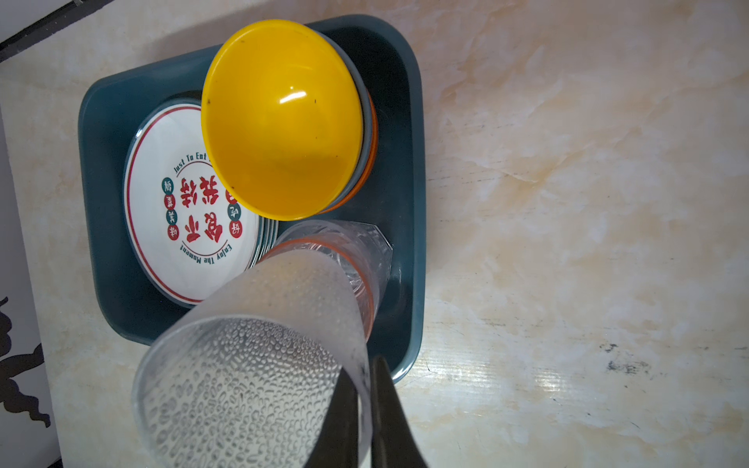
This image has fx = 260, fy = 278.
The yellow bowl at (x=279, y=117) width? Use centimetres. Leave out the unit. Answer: 11.5
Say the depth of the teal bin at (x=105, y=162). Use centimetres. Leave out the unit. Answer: 28.8
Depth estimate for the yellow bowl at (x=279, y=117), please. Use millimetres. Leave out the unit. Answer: 202
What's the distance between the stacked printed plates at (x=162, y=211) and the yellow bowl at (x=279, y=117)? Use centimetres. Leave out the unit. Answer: 20.9
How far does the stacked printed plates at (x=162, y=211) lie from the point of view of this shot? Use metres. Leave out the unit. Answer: 0.307
